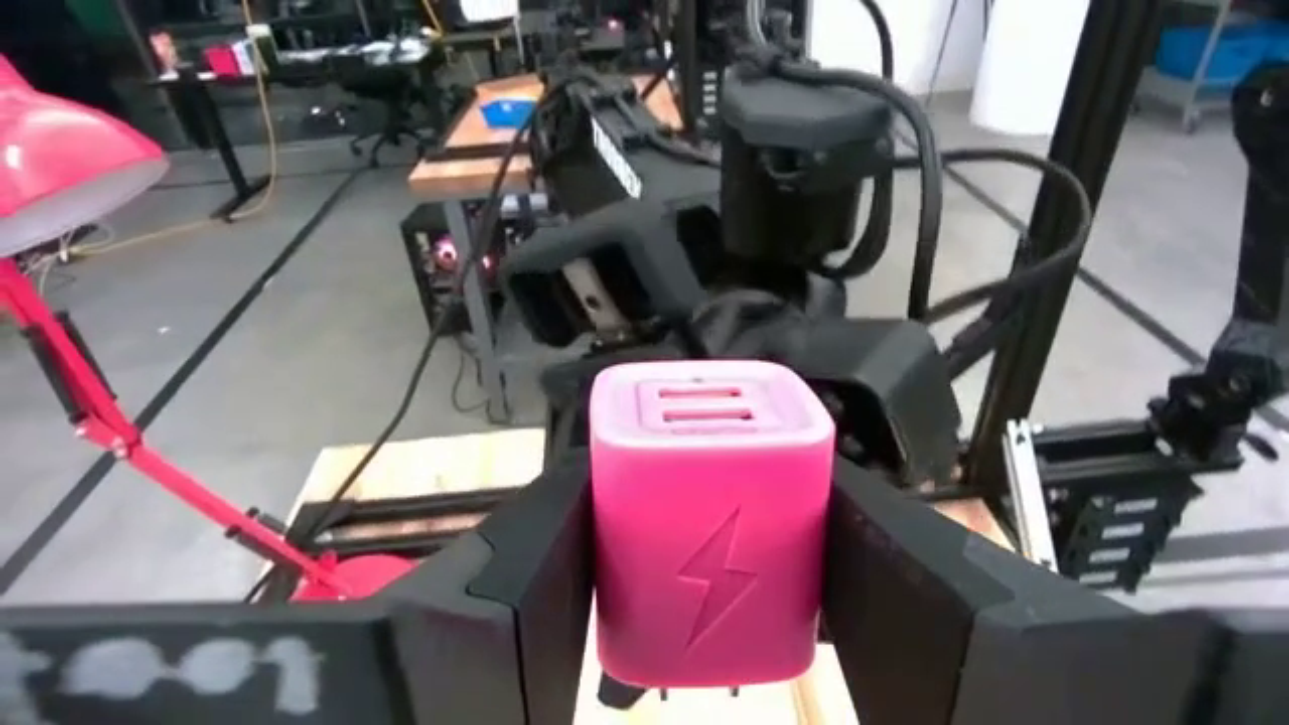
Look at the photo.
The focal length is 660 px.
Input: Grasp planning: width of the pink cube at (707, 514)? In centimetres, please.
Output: 3.1
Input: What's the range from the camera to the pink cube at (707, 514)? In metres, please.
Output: 0.083
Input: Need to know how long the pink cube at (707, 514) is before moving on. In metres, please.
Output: 0.047
